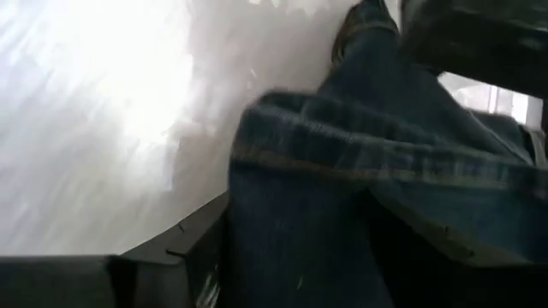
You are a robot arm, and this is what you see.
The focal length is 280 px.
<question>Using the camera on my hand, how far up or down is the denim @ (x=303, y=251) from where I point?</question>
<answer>Down by 0.012 metres.</answer>
